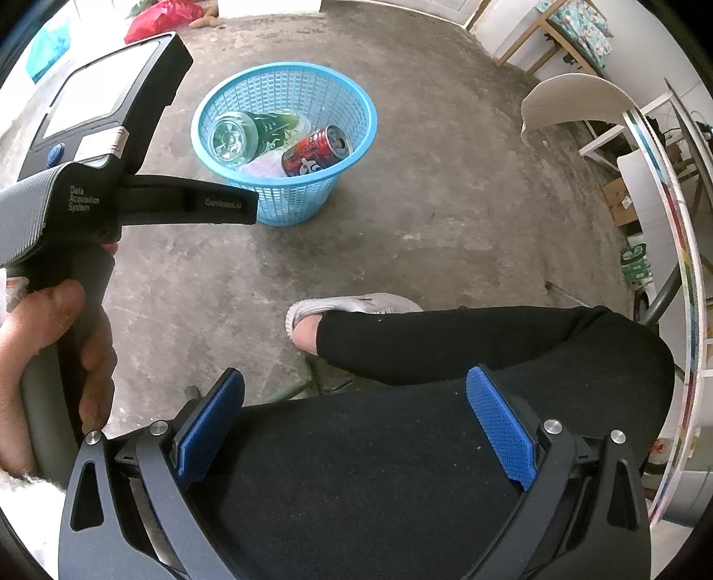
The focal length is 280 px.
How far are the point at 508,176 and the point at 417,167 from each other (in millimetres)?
323

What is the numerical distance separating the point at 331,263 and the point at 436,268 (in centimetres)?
21.6

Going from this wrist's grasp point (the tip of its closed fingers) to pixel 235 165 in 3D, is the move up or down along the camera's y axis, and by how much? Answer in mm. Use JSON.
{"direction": "up", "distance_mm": 186}

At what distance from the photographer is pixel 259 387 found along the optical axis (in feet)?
1.419

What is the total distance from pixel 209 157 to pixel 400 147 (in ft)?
1.519

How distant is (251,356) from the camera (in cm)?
43.8

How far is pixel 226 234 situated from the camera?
45.5cm

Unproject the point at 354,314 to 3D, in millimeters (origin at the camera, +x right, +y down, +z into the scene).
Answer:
(1, 25, 367)

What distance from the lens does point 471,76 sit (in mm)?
734

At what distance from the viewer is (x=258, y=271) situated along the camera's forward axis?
0.461 m

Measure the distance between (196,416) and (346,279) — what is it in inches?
16.90

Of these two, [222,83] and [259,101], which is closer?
[222,83]

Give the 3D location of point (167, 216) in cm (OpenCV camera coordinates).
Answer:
(-7.6, -3.2, 9.0)

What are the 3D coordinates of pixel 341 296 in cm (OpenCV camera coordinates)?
(-2.2, 0.1, 48.9)

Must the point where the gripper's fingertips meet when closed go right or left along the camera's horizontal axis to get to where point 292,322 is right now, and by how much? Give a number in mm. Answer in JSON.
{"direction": "left", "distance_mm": 98}

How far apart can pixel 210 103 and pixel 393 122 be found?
462 millimetres

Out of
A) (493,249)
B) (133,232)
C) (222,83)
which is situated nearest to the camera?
(222,83)

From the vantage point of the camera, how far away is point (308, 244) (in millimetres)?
489

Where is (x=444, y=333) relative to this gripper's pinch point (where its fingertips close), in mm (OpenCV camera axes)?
(82, -2, 108)

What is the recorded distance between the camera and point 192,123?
26.0 cm

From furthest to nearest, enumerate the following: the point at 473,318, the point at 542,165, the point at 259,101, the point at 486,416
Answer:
1. the point at 542,165
2. the point at 259,101
3. the point at 473,318
4. the point at 486,416

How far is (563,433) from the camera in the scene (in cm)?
5.6

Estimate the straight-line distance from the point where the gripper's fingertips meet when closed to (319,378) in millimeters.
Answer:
349

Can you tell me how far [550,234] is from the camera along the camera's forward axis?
2.204 feet

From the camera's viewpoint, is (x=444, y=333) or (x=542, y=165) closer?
(x=444, y=333)

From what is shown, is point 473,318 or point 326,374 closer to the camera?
point 473,318

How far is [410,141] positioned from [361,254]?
334mm
